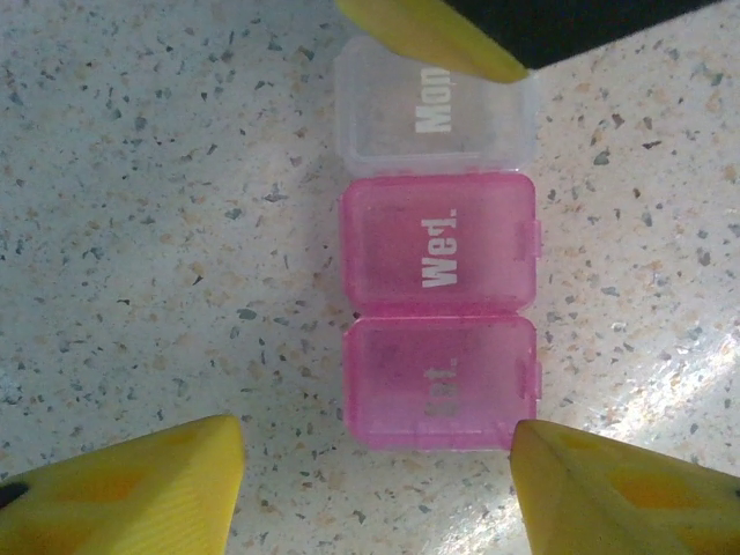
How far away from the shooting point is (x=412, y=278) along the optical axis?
96mm

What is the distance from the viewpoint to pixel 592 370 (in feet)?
0.366

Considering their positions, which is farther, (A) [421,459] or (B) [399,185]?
(A) [421,459]

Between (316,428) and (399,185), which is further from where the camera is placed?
(316,428)

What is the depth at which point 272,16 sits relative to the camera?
11.5 centimetres

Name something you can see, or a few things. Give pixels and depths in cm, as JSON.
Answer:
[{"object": "pill box", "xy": [439, 249], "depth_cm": 9.5}]

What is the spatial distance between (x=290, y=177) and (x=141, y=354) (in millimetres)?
63

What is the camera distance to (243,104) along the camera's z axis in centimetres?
11.6

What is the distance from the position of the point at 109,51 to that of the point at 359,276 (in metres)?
0.092

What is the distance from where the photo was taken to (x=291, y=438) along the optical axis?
0.119 m

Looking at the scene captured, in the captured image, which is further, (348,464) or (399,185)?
(348,464)

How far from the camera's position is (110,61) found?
119 mm

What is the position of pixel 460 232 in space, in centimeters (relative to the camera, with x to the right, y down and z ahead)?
(1.9, -0.9, 9.4)

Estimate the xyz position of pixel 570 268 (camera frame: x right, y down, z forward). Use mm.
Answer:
(50, -2, 111)

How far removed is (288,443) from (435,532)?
0.147ft

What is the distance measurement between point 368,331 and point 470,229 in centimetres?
3.1

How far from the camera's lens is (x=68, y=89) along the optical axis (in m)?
0.120

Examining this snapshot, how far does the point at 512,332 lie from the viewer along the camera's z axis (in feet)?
0.315
